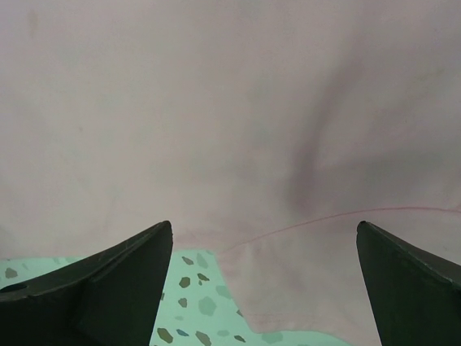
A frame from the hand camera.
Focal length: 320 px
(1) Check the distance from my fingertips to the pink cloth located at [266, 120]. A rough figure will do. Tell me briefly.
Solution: Something like 70 mm.
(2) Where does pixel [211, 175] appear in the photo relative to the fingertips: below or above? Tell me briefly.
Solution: Pixel [211, 175] appears above the fingertips in the photo.
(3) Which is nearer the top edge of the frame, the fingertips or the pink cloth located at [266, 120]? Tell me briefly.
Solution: The pink cloth located at [266, 120] is nearer the top of the frame than the fingertips.
